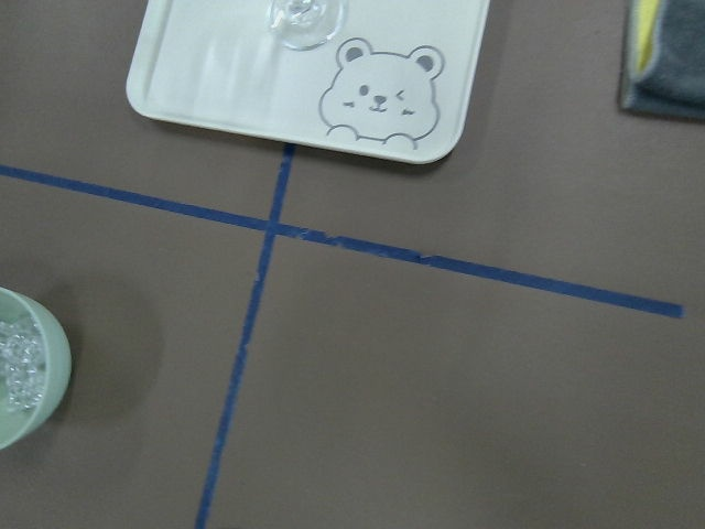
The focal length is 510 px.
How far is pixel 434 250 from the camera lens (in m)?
0.409

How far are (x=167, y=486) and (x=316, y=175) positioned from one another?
0.291 metres

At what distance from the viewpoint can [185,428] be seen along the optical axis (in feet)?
1.415

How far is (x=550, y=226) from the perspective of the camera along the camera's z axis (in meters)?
0.394

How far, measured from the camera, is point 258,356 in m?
0.427

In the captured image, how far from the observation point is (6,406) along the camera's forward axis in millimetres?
453

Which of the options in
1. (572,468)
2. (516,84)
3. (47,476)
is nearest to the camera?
(572,468)

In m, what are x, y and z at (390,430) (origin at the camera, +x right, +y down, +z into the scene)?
(0.029, 0.131, 0.399)

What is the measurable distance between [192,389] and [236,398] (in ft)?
0.133

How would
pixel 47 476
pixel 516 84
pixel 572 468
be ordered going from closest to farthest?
pixel 572 468, pixel 516 84, pixel 47 476

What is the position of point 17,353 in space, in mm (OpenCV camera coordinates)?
(-305, 82, 461)

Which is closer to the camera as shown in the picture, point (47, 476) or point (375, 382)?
point (375, 382)

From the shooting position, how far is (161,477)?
430 mm

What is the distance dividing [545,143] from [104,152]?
39.5cm

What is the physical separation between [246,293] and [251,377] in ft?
0.231

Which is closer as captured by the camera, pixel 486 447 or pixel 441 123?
pixel 486 447

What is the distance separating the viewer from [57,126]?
0.494m

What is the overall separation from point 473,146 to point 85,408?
405mm

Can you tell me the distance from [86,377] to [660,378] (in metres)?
0.469

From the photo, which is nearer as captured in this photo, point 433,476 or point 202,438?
point 433,476

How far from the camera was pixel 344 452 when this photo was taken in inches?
15.88

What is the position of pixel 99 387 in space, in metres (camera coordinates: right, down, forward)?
(-0.225, 0.110, 0.451)

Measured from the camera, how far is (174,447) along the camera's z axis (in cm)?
43.1
